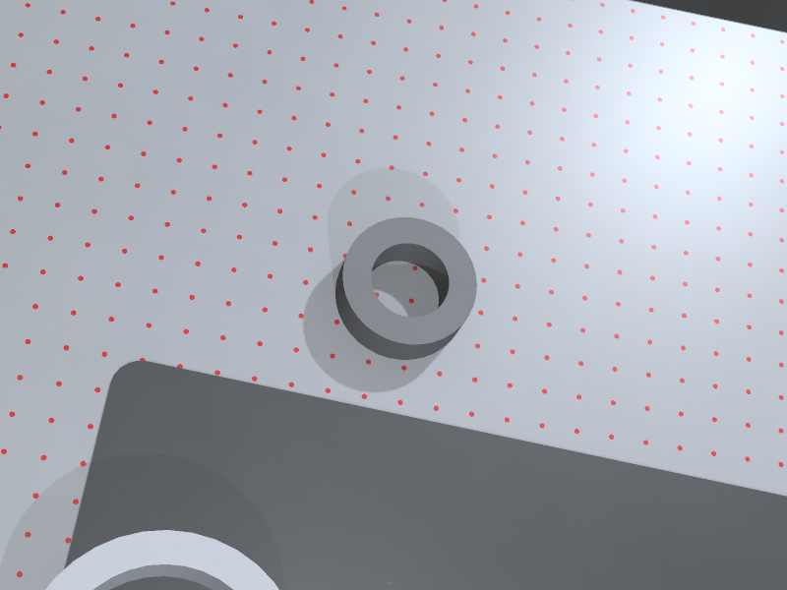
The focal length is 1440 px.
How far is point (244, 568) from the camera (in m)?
0.519
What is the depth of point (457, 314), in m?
0.578
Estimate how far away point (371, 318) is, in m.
0.570
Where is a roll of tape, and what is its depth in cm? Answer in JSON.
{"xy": [422, 253], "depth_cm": 59.1}
